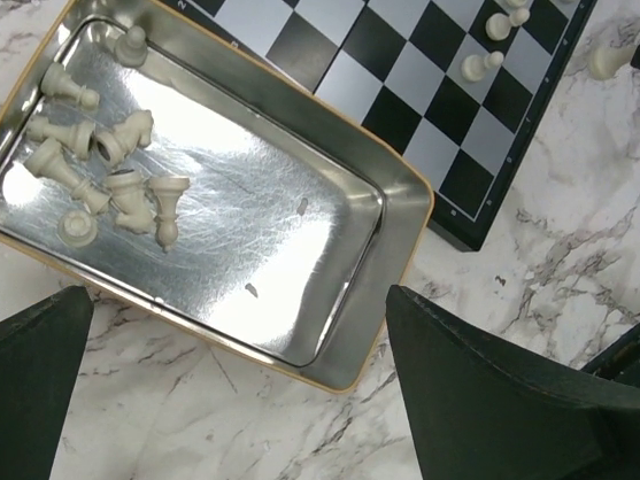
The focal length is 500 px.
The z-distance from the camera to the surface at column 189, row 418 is 25.4cm.
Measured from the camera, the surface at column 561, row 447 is 6.9cm away.
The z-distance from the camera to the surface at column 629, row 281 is 40.6cm.
